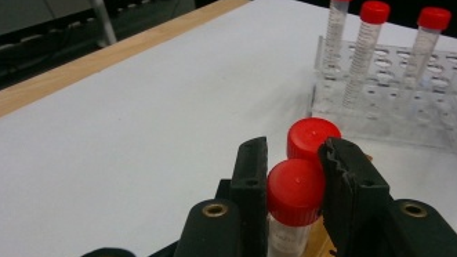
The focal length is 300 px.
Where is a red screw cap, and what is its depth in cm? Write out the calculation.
Pixel: (374, 13)
Endpoints: (361, 12), (388, 12)
Size in pixels = 388 - 361 = 27 px
True size ≈ 2.1 cm
Depth = focal length · true size / size in pixels = 300 · 2.1 / 27 = 23.3 cm
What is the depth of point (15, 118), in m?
0.328
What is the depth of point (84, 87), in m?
0.374
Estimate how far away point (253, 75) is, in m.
0.400
